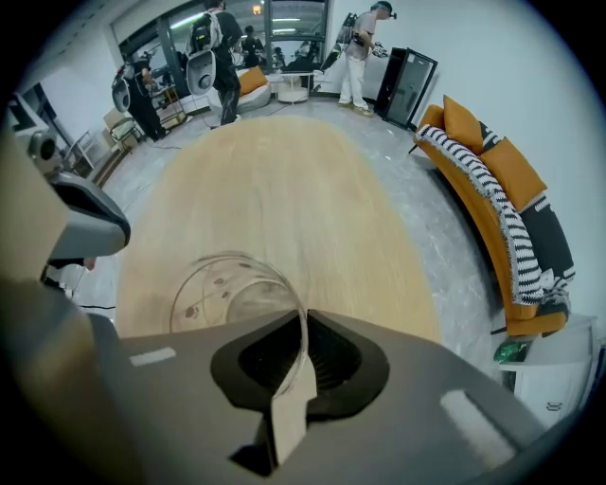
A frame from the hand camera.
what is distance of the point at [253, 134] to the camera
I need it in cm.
about 29 centimetres

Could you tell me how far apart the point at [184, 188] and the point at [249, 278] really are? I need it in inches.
about 9 inches

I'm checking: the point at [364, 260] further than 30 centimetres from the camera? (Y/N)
N

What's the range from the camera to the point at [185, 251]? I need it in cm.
about 16 centimetres

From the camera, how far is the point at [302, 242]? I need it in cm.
about 17 centimetres

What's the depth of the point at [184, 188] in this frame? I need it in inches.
about 8 inches

